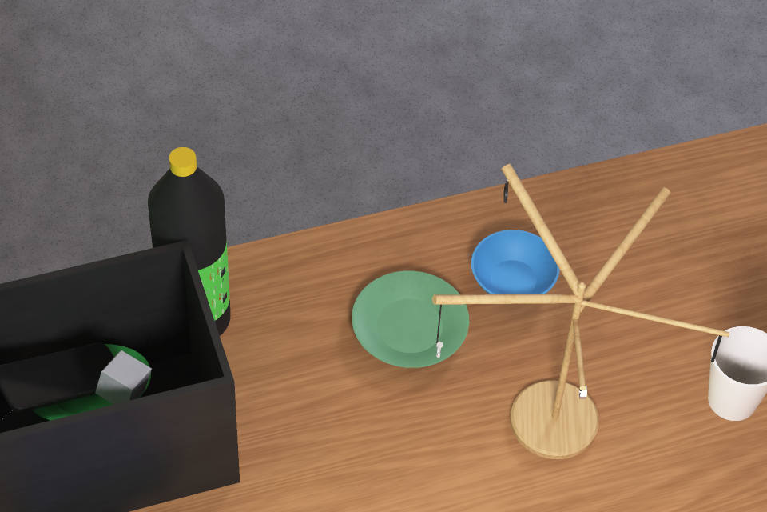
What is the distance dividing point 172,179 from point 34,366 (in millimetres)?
262

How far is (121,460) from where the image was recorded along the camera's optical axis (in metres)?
2.081

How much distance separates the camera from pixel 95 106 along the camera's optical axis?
338.5 centimetres

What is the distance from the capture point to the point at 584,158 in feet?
10.997

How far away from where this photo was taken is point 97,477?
209.3cm

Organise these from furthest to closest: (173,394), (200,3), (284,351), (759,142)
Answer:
(200,3) → (759,142) → (284,351) → (173,394)

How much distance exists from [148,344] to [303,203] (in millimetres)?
1038

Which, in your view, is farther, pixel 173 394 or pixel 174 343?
pixel 174 343

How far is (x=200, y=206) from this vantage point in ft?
6.965

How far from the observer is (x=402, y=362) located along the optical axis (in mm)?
2290

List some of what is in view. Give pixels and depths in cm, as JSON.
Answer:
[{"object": "phone", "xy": [53, 377], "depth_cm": 210.5}, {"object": "cup", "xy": [741, 367], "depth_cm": 213.3}]

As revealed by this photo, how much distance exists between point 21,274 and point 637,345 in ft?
4.075

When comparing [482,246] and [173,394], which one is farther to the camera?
[482,246]

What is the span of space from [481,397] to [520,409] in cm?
5.4

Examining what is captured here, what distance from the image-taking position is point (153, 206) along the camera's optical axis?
7.012 feet

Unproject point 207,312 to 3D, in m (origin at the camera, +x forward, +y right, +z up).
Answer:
(2.079, -0.196, -0.063)

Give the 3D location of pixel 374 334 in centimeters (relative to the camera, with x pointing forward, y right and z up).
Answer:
(232.5, -1.1, -9.8)

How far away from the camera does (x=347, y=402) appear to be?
89.55 inches
